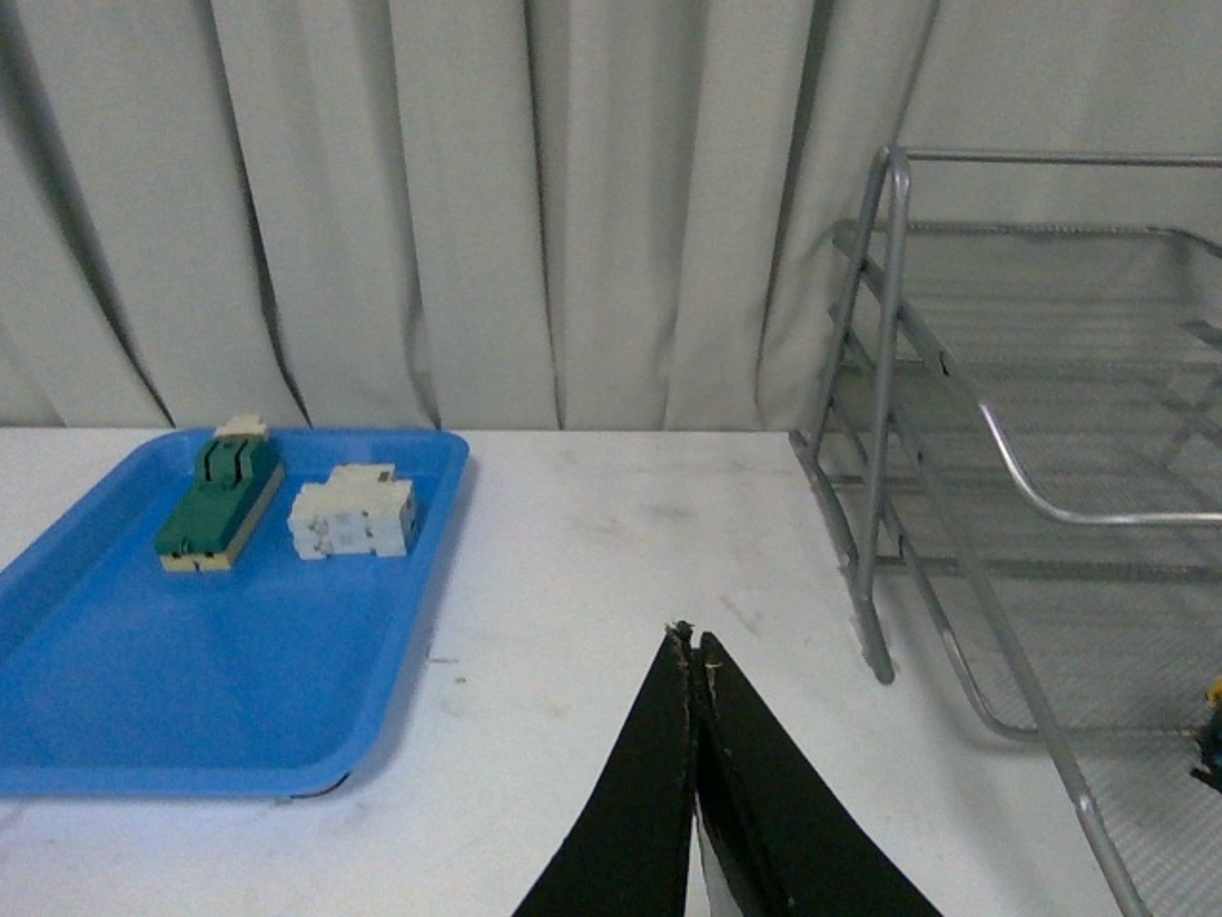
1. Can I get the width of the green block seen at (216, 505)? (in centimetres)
5.5 centimetres.
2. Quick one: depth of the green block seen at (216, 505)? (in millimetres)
538 millimetres.
